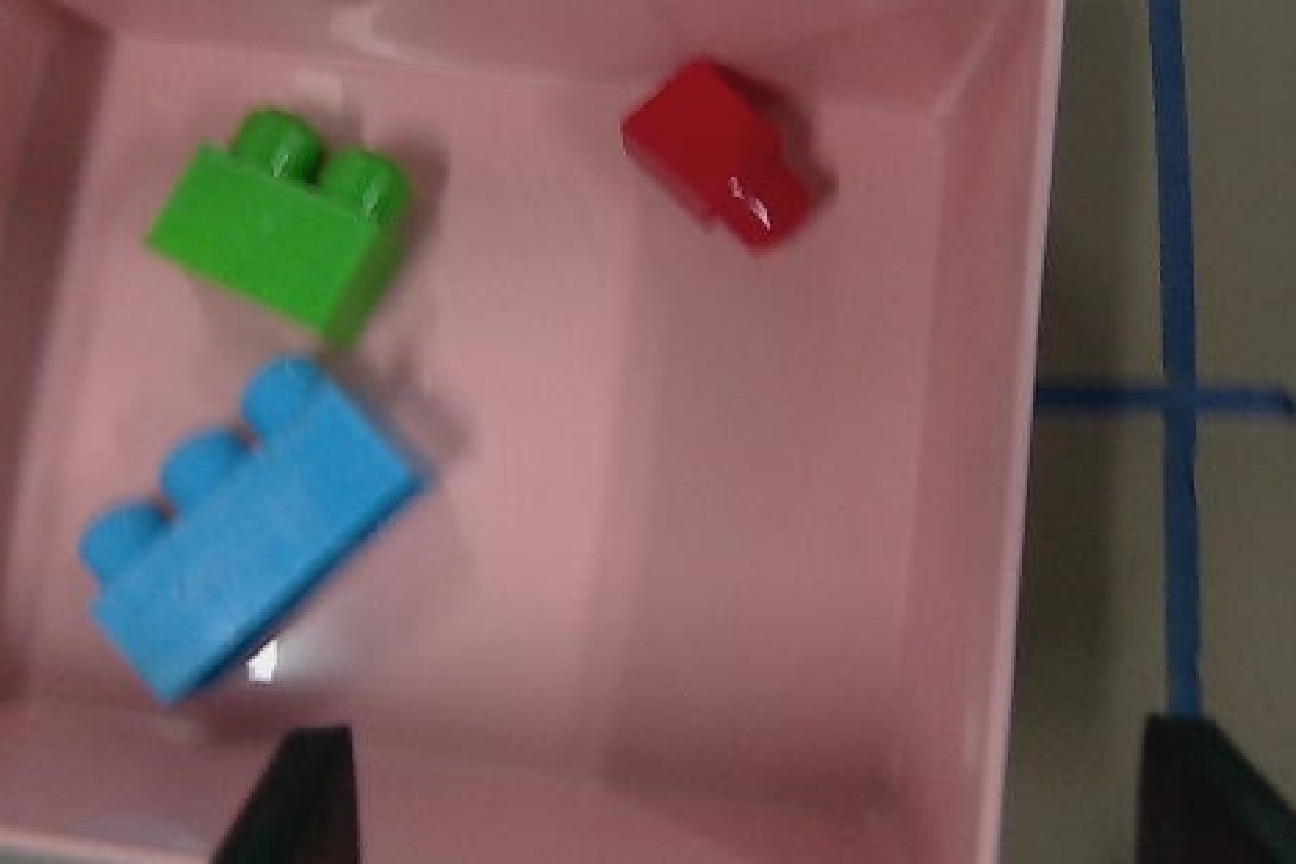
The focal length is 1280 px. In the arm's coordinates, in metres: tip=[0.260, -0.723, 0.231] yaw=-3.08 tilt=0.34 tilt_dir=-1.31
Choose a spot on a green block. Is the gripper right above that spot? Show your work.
Green block: pixel (281, 220)
Spot straight below the gripper: (746, 668)
Gap right in the image: about -0.138 m
Gap up in the image: about 0.135 m
Image right, in the arm's axes = (cos(yaw), sin(yaw)) = (cos(-3.08), sin(-3.08)) = (-0.998, -0.062)
Image up, in the arm's axes = (-sin(yaw), cos(yaw)) = (0.062, -0.998)
Move = gap right * image right + gap up * image up = -0.138 * (-0.998, -0.062) + 0.135 * (0.062, -0.998) = (0.146, -0.126) m
New position = tip + move = (0.260, -0.723) + (0.146, -0.126) = (0.406, -0.849) m
Distance to move = sqrt(0.146^2 + (-0.126)^2) = 0.193 m
Lined up (within 0.02 m)? 0.193 >= 0.02, so no
